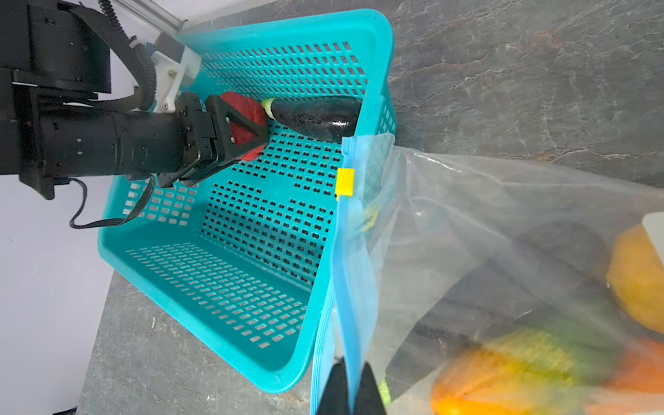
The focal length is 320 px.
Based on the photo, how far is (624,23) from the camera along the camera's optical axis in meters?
0.224

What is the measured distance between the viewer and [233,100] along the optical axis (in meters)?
0.384

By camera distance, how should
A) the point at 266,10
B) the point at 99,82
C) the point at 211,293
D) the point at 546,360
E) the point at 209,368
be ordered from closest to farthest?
the point at 546,360 → the point at 99,82 → the point at 211,293 → the point at 209,368 → the point at 266,10

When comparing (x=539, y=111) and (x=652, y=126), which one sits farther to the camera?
(x=539, y=111)

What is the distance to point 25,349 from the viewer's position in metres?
0.577

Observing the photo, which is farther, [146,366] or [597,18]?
[146,366]

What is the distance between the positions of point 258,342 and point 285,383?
50 mm

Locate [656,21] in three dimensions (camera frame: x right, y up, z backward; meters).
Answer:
(0.232, 0.125, -0.213)

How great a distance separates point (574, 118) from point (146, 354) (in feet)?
1.938

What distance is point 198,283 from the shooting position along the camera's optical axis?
336 millimetres

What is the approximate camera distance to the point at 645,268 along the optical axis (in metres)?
0.177

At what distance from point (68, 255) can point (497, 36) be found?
72.8cm

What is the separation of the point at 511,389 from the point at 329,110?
0.260 meters

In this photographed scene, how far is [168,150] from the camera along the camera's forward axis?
11.87 inches

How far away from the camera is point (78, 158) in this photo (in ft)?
0.799

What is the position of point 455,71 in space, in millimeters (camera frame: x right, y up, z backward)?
(117, 120, -292)

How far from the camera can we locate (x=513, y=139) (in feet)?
0.837

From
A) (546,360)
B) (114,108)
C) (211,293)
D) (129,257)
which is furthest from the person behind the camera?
(129,257)

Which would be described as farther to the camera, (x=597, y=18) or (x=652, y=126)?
(x=597, y=18)

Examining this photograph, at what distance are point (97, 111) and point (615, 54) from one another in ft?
1.315

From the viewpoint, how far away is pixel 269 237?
15.31 inches

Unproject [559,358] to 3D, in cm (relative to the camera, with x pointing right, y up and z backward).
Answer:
(14.3, -8.8, -19.6)

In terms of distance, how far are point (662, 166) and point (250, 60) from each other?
1.173 feet
